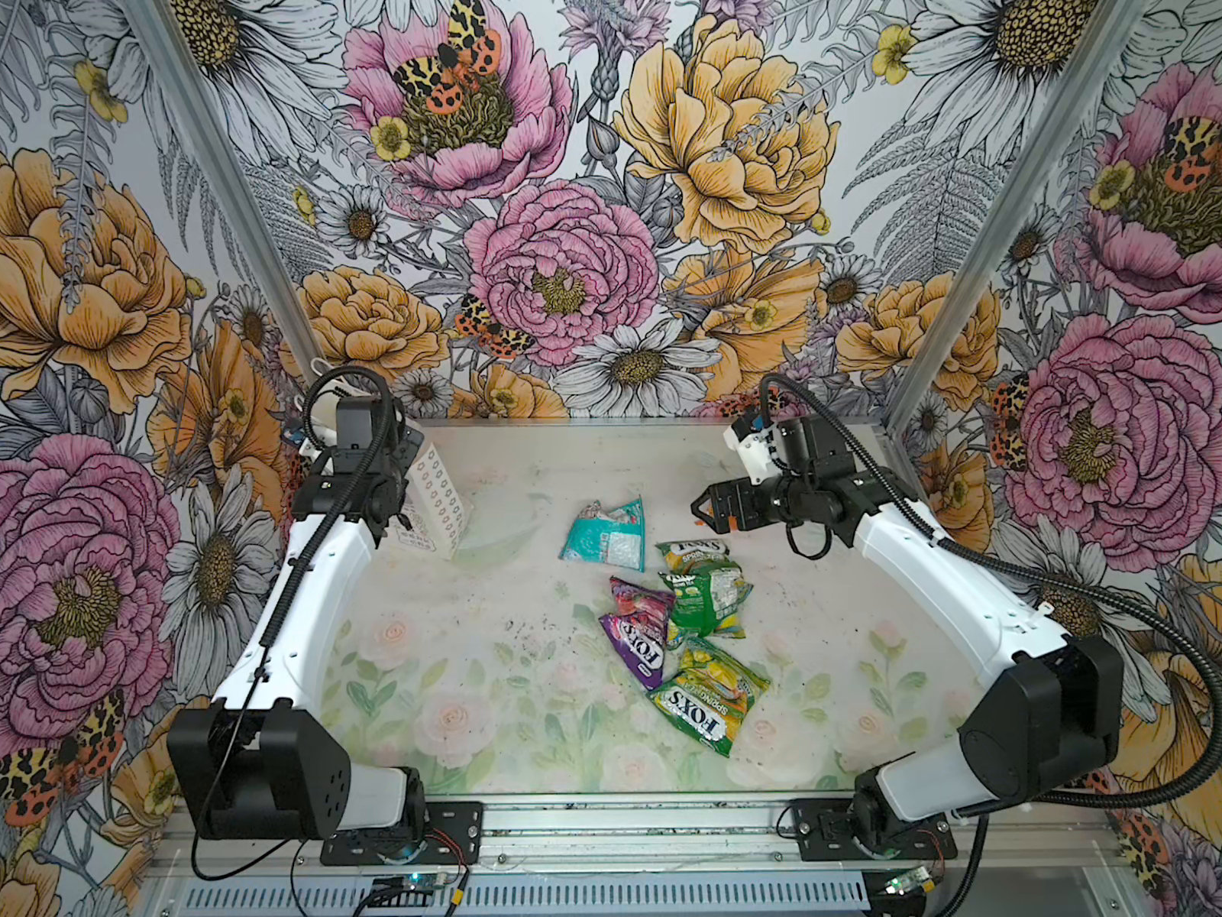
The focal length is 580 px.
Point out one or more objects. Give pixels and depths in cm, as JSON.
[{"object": "white patterned paper bag", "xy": [435, 512], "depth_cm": 90.7}, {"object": "teal snack packet", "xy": [598, 534], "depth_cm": 99.1}, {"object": "purple Fox's candy packet", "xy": [639, 620], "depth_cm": 89.7}, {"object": "green snack packet", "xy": [708, 596], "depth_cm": 86.6}, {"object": "right black corrugated cable", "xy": [771, 387], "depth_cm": 123.3}, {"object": "white vented cable duct", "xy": [842, 895], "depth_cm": 71.7}]
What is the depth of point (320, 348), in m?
1.128
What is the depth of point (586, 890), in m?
0.719
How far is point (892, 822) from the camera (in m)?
0.647
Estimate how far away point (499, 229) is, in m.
0.955
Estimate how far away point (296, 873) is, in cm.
71.1
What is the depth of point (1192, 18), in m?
0.653
